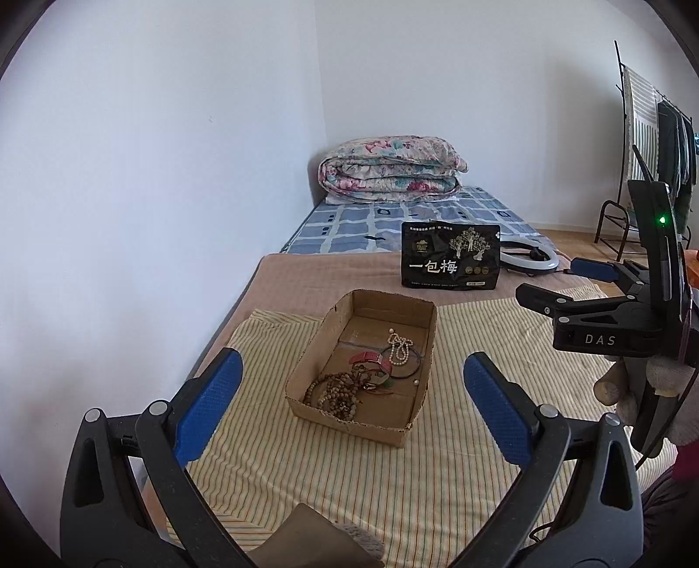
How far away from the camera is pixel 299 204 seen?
1.12 metres

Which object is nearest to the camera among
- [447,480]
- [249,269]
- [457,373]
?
[447,480]

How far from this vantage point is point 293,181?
1.03m

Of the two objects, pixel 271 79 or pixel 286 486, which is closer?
pixel 286 486

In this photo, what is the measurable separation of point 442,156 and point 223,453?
4.348ft

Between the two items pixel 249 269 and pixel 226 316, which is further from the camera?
pixel 249 269

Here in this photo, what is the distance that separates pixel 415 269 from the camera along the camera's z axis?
0.60m

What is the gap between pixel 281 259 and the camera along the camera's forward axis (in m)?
0.76

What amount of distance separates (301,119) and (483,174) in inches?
49.47

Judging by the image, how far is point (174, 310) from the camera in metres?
0.40

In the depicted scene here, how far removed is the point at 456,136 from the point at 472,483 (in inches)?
70.92

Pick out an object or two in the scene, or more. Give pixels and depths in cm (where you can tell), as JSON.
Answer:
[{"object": "pink band", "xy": [365, 357]}, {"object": "pearl strand", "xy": [400, 345]}, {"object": "striped cloth", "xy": [393, 472], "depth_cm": 26.5}, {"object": "bed", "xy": [306, 280], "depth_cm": 67.6}]

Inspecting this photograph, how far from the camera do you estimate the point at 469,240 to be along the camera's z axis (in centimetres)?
56.2

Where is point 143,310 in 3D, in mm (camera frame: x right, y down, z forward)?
(-321, 54, 324)

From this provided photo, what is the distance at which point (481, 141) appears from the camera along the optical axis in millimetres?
1485

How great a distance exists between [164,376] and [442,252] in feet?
2.01

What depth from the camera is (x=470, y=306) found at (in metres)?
0.53

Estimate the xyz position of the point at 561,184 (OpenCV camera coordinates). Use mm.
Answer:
(1618, -703, 1510)
